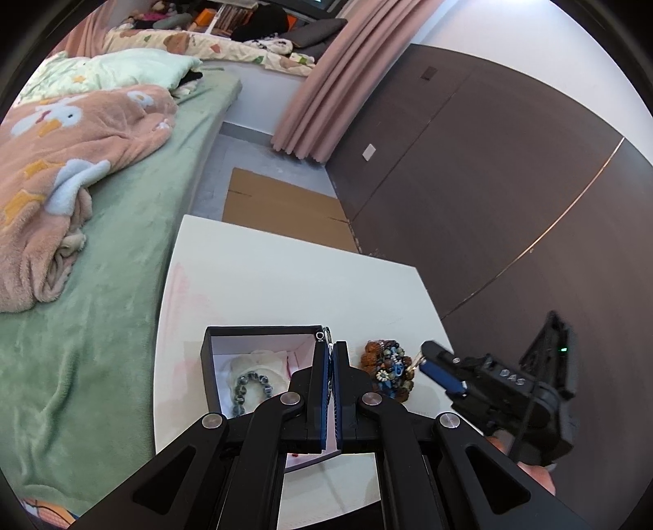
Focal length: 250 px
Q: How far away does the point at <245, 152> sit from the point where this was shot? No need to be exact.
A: 1355 mm.
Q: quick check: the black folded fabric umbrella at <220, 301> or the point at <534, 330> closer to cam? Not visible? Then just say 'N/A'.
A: N/A
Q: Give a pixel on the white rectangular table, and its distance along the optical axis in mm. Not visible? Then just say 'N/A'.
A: <286, 277>, 319 mm
